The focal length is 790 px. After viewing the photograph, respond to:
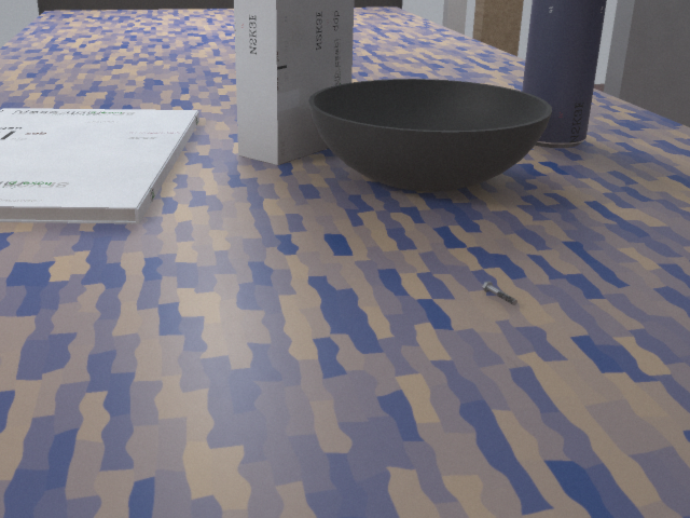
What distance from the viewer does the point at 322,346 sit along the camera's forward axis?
331mm

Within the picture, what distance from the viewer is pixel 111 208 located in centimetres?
45.0

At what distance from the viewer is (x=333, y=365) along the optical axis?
31.7 cm

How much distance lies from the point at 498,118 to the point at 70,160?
0.303 meters

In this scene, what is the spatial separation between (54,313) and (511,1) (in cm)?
227.1

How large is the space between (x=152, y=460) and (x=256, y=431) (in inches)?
1.45

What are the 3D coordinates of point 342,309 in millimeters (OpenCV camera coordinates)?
(-1, 23, 363)

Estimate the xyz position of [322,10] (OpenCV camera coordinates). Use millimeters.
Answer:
(-16, -175, 560)

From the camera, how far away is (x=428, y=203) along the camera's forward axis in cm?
49.8

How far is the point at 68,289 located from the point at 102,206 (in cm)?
9.0

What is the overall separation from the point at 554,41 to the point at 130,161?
31.8 centimetres

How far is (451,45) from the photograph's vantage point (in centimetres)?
109.5

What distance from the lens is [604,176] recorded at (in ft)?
1.829

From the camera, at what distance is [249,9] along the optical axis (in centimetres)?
53.5

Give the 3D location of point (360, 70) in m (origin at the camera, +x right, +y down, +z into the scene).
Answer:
(0.018, -0.216, 0.912)

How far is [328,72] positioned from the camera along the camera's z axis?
22.97 inches

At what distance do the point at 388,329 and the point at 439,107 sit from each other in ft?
0.978

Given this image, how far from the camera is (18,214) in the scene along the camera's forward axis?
0.452 metres
